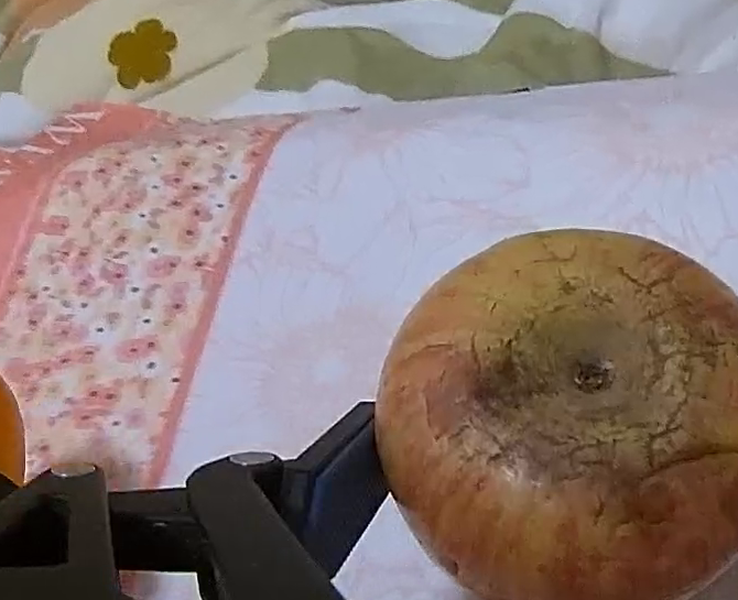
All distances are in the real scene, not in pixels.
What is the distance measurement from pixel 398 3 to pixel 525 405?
0.577m

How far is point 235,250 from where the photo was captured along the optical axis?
0.280m

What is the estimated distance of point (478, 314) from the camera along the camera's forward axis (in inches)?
4.73

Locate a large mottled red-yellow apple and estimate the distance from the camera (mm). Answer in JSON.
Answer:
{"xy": [578, 416], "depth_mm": 107}

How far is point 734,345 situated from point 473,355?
0.125 feet

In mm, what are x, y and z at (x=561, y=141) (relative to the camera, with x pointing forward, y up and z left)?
(252, 50, -60)

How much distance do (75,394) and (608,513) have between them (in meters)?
0.217

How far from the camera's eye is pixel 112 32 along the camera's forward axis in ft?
2.296

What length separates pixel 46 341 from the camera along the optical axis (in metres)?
0.292

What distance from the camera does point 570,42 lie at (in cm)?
47.8

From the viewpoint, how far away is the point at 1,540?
0.082 metres

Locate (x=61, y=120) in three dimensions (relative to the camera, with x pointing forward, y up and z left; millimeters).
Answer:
(418, 91, 171)

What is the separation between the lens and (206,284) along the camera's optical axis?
10.87 inches

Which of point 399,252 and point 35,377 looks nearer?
point 399,252

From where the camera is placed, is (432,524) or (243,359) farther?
(243,359)

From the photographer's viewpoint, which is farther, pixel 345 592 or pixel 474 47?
pixel 474 47

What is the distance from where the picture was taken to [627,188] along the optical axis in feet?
0.765
